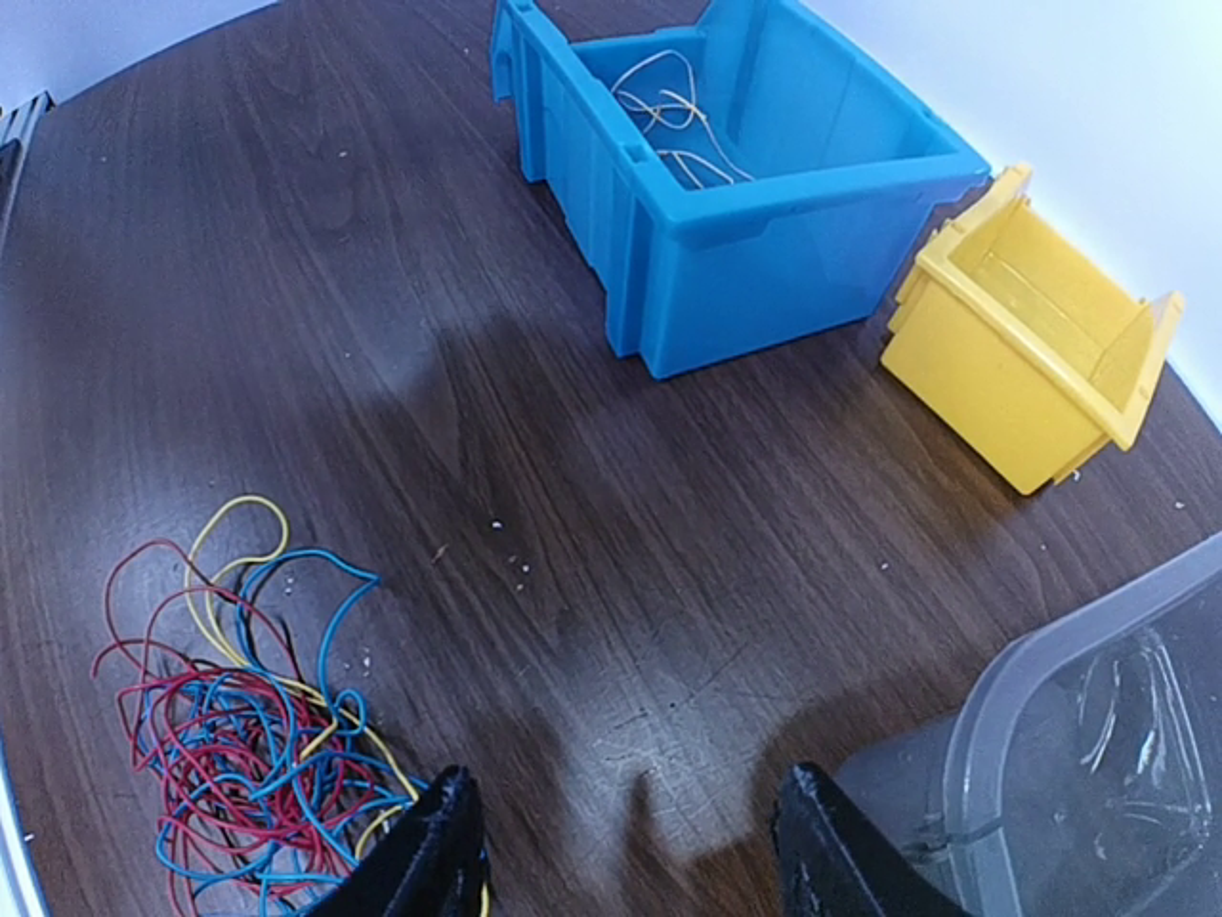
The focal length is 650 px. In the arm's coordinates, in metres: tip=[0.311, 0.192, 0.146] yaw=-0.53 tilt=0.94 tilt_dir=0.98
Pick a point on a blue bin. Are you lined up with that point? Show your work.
Blue bin: at (722, 272)
Spot straight below the gripper: (601, 798)
Offset right in the image: about 0.042 m
Offset up in the image: about 0.178 m
Image right, in the arm's axes = (cos(yaw), sin(yaw)) = (cos(-0.53), sin(-0.53)) = (0.863, -0.506)
Image up, in the arm's axes = (-sin(yaw), cos(yaw)) = (0.506, 0.863)
Move = offset right * image right + offset up * image up = 0.042 * (0.863, -0.506) + 0.178 * (0.506, 0.863) = (0.126, 0.132) m
Goal = tip + move = (0.311, 0.192) + (0.126, 0.132) = (0.437, 0.324) m
Length of the move = sqrt(0.126^2 + 0.132^2) = 0.182 m
Lined up (within 0.02 m)? 0.182 >= 0.02, so no
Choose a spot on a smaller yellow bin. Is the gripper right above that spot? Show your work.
Smaller yellow bin: at (1028, 352)
Spot straight below the gripper: (601, 798)
Offset right in the image: about 0.166 m
Offset up in the image: about 0.146 m
Image right, in the arm's axes = (cos(yaw), sin(yaw)) = (cos(-0.53), sin(-0.53)) = (0.863, -0.506)
Image up, in the arm's axes = (-sin(yaw), cos(yaw)) = (0.506, 0.863)
Move = offset right * image right + offset up * image up = 0.166 * (0.863, -0.506) + 0.146 * (0.506, 0.863) = (0.217, 0.042) m
Goal = tip + move = (0.311, 0.192) + (0.217, 0.042) = (0.528, 0.234) m
Length of the move = sqrt(0.217^2 + 0.042^2) = 0.221 m
Lined up (within 0.02 m)? 0.221 >= 0.02, so no
